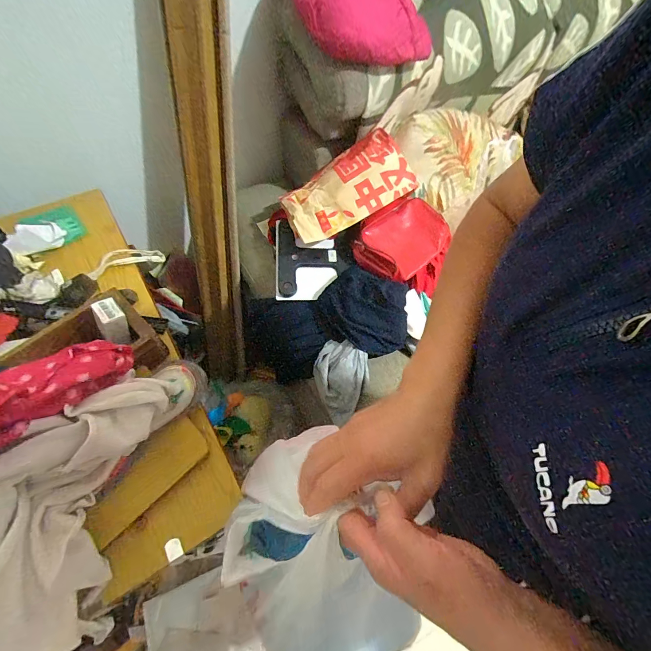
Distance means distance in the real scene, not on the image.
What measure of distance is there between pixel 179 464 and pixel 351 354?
395 millimetres

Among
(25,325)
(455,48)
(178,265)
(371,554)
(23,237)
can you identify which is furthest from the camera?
(178,265)

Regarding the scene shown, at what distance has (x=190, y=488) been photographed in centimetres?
49.0

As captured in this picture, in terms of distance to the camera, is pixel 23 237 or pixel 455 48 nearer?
pixel 23 237

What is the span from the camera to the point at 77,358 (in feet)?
1.356

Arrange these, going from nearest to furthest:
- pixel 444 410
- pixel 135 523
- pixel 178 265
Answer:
pixel 444 410
pixel 135 523
pixel 178 265

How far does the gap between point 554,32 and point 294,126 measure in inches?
31.60

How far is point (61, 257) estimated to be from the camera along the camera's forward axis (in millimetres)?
714

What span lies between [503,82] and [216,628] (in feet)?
4.963

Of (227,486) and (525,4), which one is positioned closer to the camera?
(227,486)

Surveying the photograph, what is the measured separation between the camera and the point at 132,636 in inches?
26.63

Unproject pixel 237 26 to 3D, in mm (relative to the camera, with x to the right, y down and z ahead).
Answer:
(-201, -677, 786)

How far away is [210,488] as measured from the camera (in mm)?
495

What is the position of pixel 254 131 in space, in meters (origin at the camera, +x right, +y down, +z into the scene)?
(-0.194, -0.534, 0.952)

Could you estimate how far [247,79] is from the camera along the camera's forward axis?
2.756 feet

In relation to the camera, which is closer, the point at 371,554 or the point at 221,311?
the point at 371,554

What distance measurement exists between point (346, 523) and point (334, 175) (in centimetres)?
82.0

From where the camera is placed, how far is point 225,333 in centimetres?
124.6

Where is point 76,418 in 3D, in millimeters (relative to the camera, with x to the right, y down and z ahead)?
(-279, 104, 387)

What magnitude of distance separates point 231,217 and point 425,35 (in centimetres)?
65.7

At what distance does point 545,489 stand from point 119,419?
0.427 meters

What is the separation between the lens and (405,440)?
0.851 ft

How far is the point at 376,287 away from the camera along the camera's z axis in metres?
0.819
